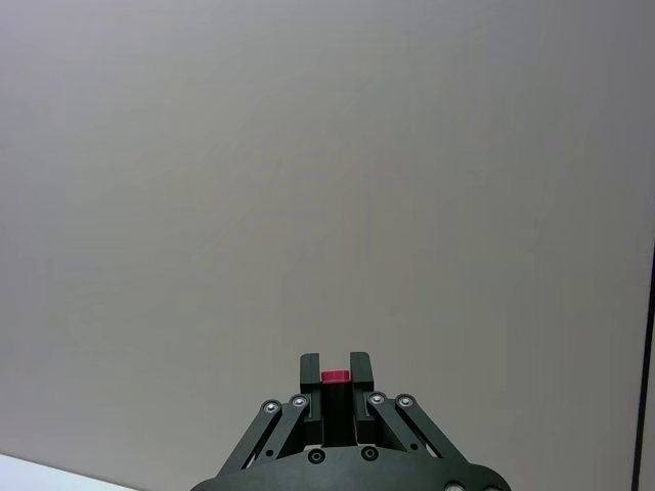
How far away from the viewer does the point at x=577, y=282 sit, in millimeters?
274 millimeters

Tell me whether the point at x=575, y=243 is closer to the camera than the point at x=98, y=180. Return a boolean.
true

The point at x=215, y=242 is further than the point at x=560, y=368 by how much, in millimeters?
88 millimeters

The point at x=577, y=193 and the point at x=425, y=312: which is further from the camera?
the point at x=425, y=312

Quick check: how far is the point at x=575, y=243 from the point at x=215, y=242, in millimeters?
289 millimeters

